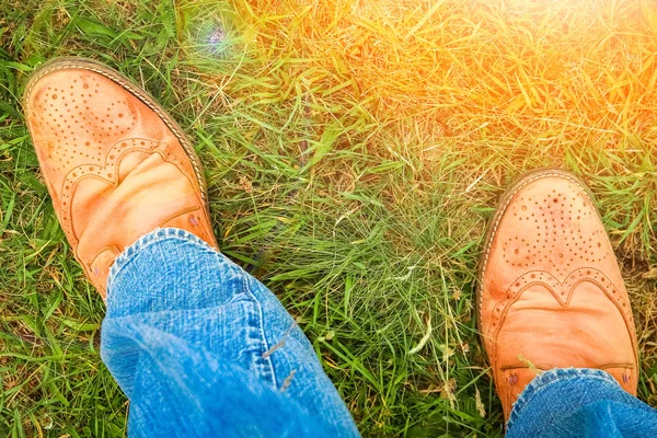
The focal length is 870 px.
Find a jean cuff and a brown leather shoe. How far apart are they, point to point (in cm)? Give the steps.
Jean cuff: pixel (551, 380), depth ≈ 58.1 cm
Brown leather shoe: pixel (552, 288), depth ≈ 62.0 cm
Difference across the image ≈ 5.9 cm
Depth difference = 62.0 − 58.1 = 3.9 cm
Distance = √(difference across the image² + depth difference²) = √(5.9² + 3.9²) = 7.1 cm
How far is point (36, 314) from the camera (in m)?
0.636
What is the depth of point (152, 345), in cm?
47.2
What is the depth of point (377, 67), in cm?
61.9
